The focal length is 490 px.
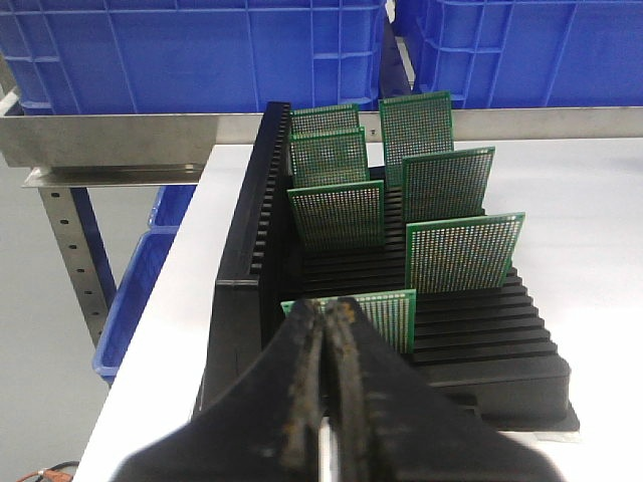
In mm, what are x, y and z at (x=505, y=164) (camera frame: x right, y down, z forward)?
(196, -58, 528)

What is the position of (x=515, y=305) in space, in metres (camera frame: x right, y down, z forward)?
(0.118, 0.053, 0.301)

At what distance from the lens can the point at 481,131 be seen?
22.60 inches

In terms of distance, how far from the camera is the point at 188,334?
327 mm

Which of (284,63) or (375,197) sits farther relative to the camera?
(284,63)

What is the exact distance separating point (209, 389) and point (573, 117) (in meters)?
0.511

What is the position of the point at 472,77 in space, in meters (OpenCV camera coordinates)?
(0.166, -0.155, 0.547)

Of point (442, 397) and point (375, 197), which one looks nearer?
point (442, 397)

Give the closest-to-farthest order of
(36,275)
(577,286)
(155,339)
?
(155,339), (577,286), (36,275)

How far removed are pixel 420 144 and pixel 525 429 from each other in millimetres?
236

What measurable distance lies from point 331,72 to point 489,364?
1.208ft

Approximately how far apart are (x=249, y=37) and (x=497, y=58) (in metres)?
0.264

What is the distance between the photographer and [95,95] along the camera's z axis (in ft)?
1.780

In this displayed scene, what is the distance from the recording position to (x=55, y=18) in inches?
19.18

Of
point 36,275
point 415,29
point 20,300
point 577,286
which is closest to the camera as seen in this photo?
point 577,286

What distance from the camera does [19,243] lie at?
151.0 centimetres

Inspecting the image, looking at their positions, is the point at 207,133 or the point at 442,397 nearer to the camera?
the point at 442,397

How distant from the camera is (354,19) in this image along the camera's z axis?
49.8 cm

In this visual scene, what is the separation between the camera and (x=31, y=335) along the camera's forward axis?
1.199 metres

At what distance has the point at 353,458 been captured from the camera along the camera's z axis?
0.254 ft

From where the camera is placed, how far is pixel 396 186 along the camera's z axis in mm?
428

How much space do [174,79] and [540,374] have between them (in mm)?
451

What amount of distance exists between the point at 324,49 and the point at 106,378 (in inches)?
20.43
